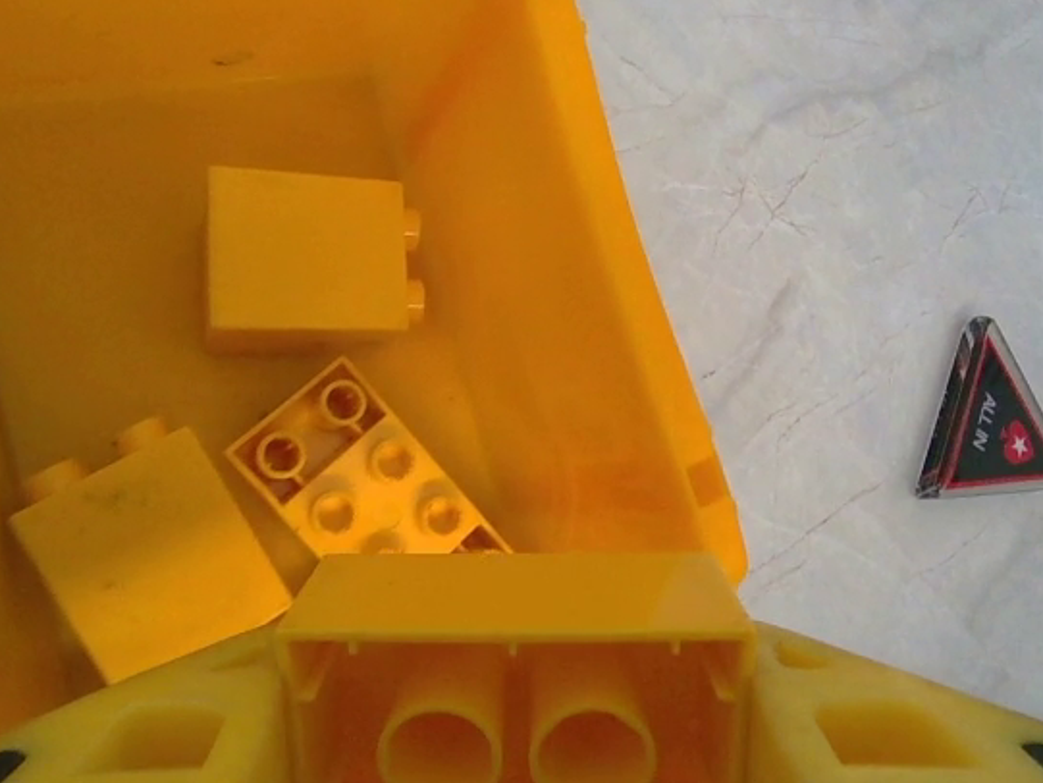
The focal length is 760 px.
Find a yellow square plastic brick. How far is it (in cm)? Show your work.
Position in the image: (305, 251)
Edge pixels: (209, 259), (405, 259)
Span in the image = 405 - 209 = 196 px
Real span ≈ 3.8 cm
Distance from the camera = focal length × real span / span in the image = 760 × 3.8 / 196 = 14.7 cm
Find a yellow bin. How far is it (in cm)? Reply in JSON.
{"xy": [95, 60], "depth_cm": 15.5}
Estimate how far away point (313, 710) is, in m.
0.070
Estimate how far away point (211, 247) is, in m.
0.142
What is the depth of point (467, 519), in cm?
16.1
